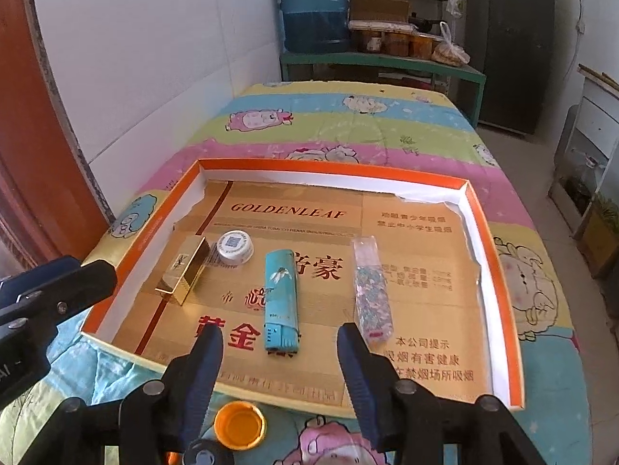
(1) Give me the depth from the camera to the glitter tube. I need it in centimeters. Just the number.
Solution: 18.9
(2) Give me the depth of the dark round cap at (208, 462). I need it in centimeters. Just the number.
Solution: 13.3
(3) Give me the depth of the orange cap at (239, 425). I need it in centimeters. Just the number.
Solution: 15.4
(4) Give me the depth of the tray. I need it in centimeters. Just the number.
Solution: 18.2
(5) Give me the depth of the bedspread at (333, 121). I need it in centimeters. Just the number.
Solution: 43.5
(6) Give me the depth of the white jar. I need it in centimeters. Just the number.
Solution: 23.8
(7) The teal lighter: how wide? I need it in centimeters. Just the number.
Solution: 2.3
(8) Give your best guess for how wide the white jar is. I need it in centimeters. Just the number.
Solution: 3.0
